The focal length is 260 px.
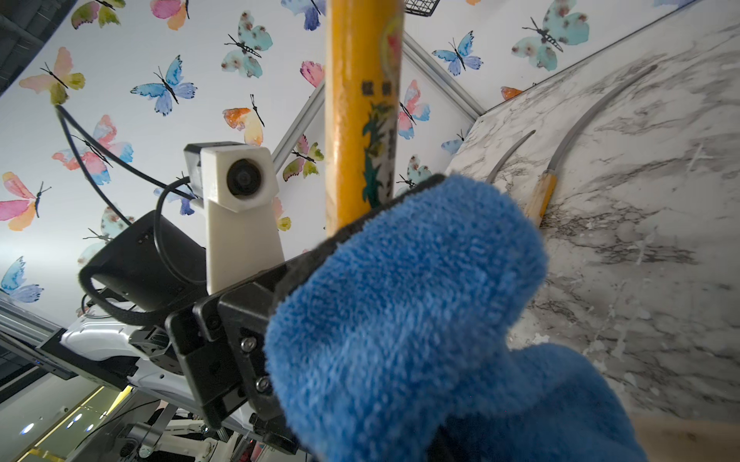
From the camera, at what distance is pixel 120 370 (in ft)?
1.025

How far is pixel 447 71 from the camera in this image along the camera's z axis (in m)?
0.720

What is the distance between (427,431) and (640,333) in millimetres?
251

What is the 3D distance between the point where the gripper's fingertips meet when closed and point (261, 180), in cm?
11.0

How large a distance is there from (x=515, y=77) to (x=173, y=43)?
2.718 feet

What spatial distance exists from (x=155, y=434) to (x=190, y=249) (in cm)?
76.4

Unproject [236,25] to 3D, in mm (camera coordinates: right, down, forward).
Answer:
(-340, -478, 649)

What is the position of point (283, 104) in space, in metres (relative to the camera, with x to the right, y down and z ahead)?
(-0.235, -0.311, 0.688)

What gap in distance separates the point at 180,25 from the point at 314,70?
1.066 feet

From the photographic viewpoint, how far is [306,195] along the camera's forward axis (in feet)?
2.359

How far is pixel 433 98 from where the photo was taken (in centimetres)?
75.6

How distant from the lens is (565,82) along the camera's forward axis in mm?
462

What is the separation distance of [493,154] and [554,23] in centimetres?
23.0

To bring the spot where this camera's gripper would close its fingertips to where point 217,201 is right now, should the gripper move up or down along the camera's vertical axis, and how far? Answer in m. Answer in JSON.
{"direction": "up", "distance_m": 0.064}

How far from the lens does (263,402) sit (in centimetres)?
12.0

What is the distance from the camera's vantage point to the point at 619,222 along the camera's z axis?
252mm

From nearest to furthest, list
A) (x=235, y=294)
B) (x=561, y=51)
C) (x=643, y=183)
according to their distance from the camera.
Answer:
(x=235, y=294)
(x=643, y=183)
(x=561, y=51)

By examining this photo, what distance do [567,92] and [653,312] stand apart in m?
0.390

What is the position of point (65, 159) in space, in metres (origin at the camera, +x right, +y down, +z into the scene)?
(-0.706, -0.150, 0.594)

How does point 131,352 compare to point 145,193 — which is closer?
point 131,352

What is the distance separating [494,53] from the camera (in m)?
0.592

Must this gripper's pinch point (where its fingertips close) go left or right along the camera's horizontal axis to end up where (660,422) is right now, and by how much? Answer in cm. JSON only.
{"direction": "right", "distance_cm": 18.0}

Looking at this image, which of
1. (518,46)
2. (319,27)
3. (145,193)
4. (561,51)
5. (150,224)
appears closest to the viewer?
(150,224)

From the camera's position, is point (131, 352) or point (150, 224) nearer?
point (150, 224)

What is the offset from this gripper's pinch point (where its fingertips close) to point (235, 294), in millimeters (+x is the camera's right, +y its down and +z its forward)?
(-72, -21, 32)

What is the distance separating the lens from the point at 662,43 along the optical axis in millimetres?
327

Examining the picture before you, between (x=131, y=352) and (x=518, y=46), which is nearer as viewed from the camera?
(x=131, y=352)
